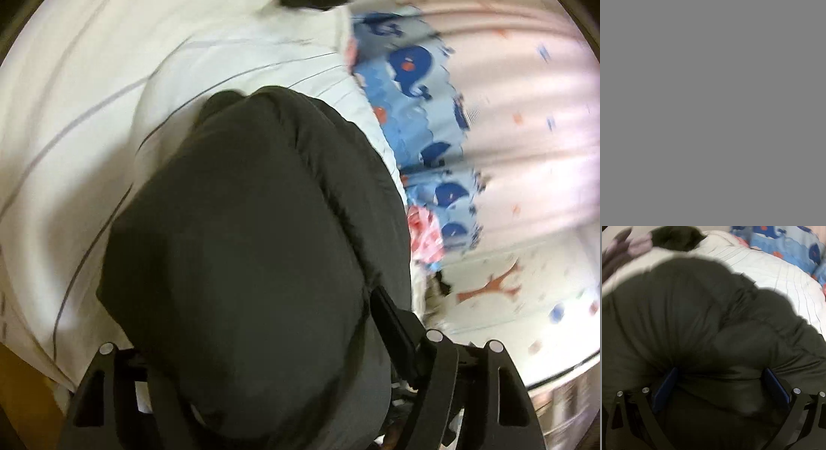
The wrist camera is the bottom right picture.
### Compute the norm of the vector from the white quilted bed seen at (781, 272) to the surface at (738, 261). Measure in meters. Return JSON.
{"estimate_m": 0.304}

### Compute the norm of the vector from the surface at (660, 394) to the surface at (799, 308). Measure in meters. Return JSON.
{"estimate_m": 0.460}

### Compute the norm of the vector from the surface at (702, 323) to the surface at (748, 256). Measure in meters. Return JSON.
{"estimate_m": 0.834}

